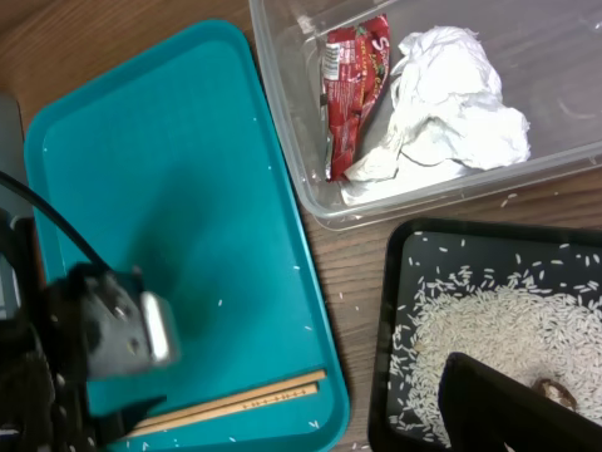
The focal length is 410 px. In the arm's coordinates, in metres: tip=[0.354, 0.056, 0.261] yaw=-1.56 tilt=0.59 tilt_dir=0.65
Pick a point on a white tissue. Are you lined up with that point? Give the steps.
White tissue: pixel (452, 121)
Going straight down, the gripper lands at: (362, 277)
Error right in the picture ≈ 0.067 m
Error up in the picture ≈ 0.118 m
Picture right, in the arm's axes = (cos(yaw), sin(yaw)) = (cos(-1.56), sin(-1.56)) = (0.011, -1.000)
Picture up, in the arm's axes = (-sin(yaw), cos(yaw)) = (1.000, 0.011)
Move = error right * picture right + error up * picture up = 0.067 * (0.011, -1.000) + 0.118 * (1.000, 0.011) = (0.119, -0.066) m
Goal = tip + move = (0.354, 0.056) + (0.119, -0.066) = (0.473, -0.010) m
Distance to move = sqrt(0.119^2 + (-0.066)^2) = 0.136 m
Lined up (within 0.02 m)? 0.136 >= 0.02, so no
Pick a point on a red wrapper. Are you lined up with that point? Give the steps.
Red wrapper: pixel (356, 45)
Going straight down, the gripper lands at: (362, 277)
Error right in the picture ≈ -0.001 m
Error up in the picture ≈ 0.190 m
Picture right, in the arm's axes = (cos(yaw), sin(yaw)) = (cos(-1.56), sin(-1.56)) = (0.011, -1.000)
Picture up, in the arm's axes = (-sin(yaw), cos(yaw)) = (1.000, 0.011)
Move = error right * picture right + error up * picture up = -0.001 * (0.011, -1.000) + 0.190 * (1.000, 0.011) = (0.190, 0.003) m
Goal = tip + move = (0.354, 0.056) + (0.190, 0.003) = (0.544, 0.059) m
Distance to move = sqrt(0.190^2 + 0.003^2) = 0.190 m
Lined up (within 0.02 m)? 0.190 >= 0.02, so no
